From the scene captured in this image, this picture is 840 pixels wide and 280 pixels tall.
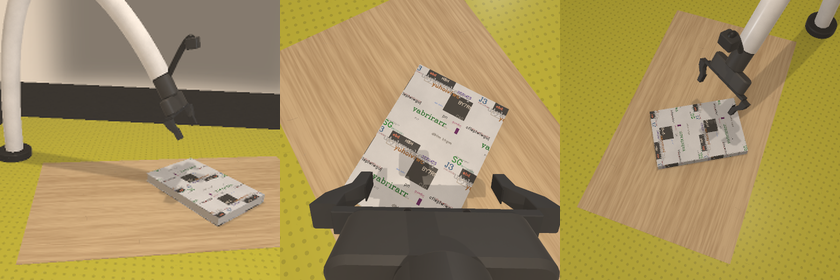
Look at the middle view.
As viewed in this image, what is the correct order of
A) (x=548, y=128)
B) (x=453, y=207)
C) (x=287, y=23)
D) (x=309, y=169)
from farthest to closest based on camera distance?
(x=287, y=23), (x=548, y=128), (x=309, y=169), (x=453, y=207)

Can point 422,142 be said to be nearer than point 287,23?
Yes

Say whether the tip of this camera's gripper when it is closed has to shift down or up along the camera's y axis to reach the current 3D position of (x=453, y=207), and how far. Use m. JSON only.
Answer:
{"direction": "down", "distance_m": 0.058}

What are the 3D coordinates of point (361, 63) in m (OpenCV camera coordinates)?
(-0.098, -0.129, 0.351)

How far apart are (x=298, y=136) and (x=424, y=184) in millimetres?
206

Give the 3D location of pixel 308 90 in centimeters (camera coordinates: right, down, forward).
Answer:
(-18.0, -7.9, 33.7)

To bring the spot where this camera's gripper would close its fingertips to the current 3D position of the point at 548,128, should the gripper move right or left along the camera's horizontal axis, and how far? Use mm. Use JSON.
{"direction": "right", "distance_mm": 193}

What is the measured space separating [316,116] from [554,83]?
39.3 cm

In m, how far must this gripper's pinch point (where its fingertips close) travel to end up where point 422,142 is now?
0.13

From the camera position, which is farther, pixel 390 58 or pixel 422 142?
pixel 390 58

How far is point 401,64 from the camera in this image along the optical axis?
1.154 feet

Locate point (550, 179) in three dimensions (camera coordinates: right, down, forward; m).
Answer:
(0.195, 0.060, 0.314)

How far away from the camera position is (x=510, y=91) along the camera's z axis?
0.34 meters

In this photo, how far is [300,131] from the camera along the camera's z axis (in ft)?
1.06

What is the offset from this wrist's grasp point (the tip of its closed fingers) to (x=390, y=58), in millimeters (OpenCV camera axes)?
(-60, -171, 181)

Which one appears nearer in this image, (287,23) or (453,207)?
(453,207)

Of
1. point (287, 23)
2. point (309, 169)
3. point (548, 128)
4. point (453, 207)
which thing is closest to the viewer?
point (453, 207)

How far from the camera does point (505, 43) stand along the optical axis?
0.37 meters

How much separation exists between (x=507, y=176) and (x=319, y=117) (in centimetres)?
30.1

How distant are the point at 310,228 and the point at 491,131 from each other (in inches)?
11.51

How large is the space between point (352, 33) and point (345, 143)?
0.20 m

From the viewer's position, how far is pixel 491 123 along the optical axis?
0.31 metres

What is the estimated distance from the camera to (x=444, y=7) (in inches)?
14.94

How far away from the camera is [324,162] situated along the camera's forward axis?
312 millimetres

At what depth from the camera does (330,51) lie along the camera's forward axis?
35.4 centimetres

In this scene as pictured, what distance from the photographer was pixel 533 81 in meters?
0.35

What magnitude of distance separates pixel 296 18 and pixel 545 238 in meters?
0.54
